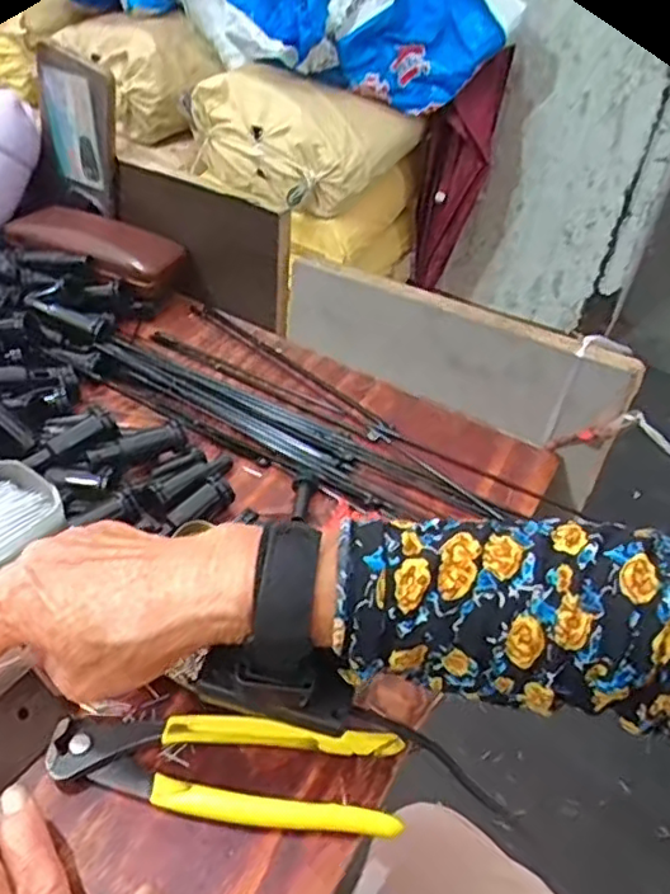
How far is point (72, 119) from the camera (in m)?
0.590
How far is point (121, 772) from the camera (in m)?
0.336
